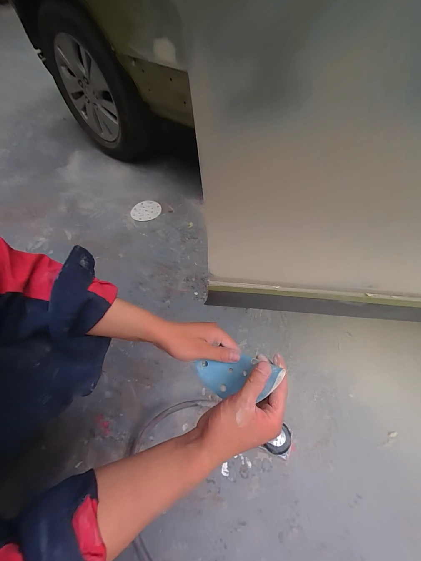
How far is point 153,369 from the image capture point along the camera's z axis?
0.729 m

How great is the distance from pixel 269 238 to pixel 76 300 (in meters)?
0.282

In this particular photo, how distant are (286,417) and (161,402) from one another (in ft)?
1.131

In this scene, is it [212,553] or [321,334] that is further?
[321,334]

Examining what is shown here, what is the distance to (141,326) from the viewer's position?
1.196ft

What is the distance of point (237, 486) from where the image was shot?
0.565 metres

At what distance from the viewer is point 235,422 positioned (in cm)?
28.0

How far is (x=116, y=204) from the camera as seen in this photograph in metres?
1.183

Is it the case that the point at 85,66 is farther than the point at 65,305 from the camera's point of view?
Yes

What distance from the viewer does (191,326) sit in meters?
0.370

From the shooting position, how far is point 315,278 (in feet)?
0.881

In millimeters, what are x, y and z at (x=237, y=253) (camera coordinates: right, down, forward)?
(30, -30, 259)

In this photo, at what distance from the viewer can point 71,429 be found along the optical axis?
2.119 ft

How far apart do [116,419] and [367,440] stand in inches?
26.37

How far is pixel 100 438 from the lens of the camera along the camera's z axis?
25.17 inches

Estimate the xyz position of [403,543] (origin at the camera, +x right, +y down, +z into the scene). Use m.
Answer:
(0.410, 0.558, 0.500)

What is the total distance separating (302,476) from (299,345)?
0.322m

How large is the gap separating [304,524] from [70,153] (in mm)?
1917

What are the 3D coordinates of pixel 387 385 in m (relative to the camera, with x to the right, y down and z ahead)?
(0.487, 0.290, 0.650)

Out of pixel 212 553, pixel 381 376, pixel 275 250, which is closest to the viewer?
pixel 275 250

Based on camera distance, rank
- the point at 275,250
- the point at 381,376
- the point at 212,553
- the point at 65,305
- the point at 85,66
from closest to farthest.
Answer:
1. the point at 275,250
2. the point at 65,305
3. the point at 212,553
4. the point at 381,376
5. the point at 85,66

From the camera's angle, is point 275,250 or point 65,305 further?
point 65,305

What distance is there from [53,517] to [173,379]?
448mm
